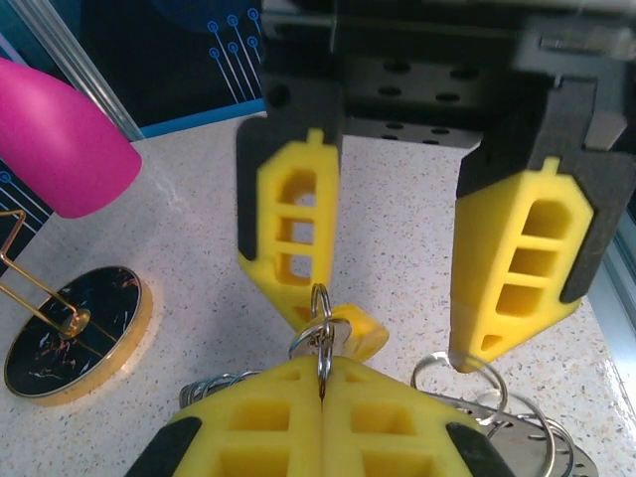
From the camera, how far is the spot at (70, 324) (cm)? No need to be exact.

40

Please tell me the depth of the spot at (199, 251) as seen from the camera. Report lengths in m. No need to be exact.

0.45

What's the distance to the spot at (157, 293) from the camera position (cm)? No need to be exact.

43

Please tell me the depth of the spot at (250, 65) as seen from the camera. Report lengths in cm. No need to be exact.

66

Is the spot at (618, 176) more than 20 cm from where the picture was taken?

No.

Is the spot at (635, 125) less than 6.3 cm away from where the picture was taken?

No.

